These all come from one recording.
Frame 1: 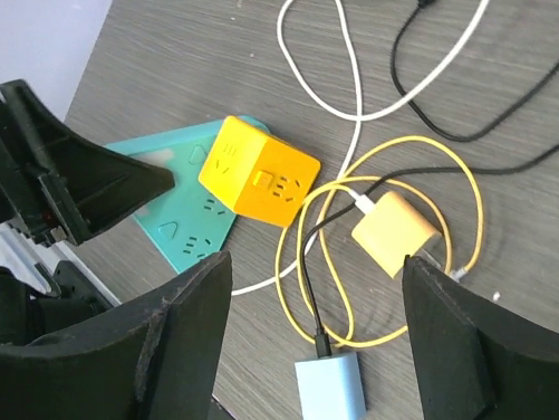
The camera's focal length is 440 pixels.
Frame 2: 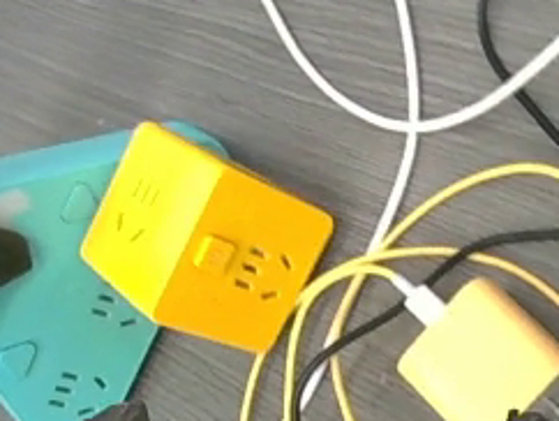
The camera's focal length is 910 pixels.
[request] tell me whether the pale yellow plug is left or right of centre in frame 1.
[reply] Right
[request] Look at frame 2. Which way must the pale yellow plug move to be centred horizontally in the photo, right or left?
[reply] Left
